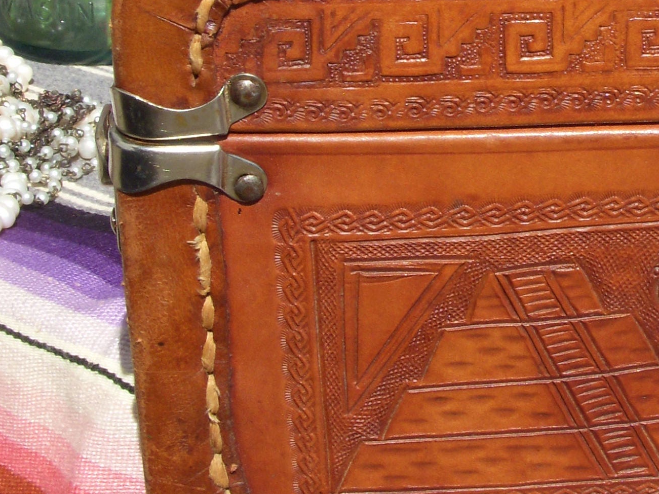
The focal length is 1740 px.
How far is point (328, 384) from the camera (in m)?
0.442
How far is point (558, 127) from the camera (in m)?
0.434
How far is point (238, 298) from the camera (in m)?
0.435
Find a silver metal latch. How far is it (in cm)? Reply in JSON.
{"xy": [180, 142], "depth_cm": 42.1}
